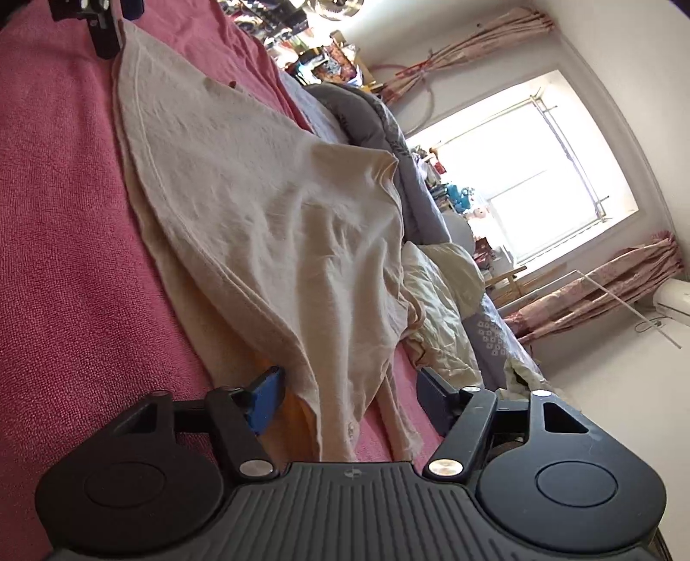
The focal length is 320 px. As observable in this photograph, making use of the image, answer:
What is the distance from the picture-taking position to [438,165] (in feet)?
9.302

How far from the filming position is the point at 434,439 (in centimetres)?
46.2

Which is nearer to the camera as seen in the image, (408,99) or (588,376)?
(588,376)

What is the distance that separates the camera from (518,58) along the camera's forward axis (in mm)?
1917

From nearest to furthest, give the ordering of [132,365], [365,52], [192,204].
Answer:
[132,365]
[192,204]
[365,52]

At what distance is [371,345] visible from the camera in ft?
1.014

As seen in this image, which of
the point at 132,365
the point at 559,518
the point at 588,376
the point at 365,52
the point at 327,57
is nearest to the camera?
the point at 559,518

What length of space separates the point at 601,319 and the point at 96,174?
2.880 metres

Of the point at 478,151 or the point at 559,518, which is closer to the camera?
the point at 559,518

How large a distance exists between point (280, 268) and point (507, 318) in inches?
89.58

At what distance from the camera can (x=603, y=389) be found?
1580mm

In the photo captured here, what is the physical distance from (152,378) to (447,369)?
534 mm

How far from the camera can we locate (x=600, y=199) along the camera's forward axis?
241.8cm

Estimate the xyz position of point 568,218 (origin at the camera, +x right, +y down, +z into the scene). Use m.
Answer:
(2.157, -0.788, 2.628)

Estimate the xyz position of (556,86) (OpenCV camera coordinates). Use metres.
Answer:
(1.895, -1.957, 2.050)

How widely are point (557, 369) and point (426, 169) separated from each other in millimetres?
2097

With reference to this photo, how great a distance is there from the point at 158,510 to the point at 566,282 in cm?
266.1

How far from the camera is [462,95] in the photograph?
2.161 m

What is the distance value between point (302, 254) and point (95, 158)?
19.4 cm

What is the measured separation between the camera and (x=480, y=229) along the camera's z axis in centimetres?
295.5

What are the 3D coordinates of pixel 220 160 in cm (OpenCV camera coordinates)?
(-10.0, -10.3, 21.4)

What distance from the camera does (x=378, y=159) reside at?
0.528 metres

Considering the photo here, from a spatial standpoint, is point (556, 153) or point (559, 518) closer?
point (559, 518)
